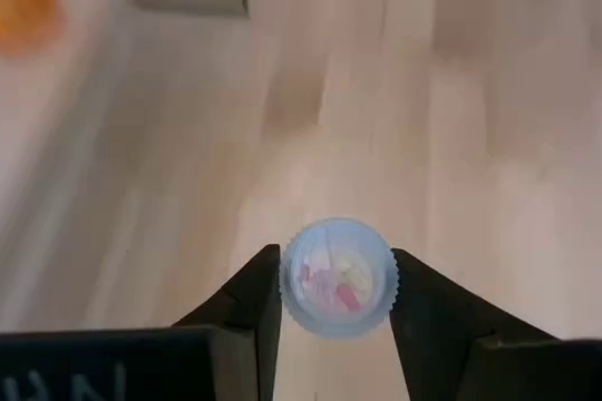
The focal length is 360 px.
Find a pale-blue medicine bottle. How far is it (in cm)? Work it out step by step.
Location: (338, 276)
Opposite edges: (339, 218), (339, 338)
Apparent size = 338 - 218 = 120 px
True size ≈ 2.9 cm
Distance = focal length * true size / apparent size = 360 * 2.9 / 120 = 8.7 cm
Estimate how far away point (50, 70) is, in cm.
33.0
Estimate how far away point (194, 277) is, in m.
0.26
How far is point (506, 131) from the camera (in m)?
0.30
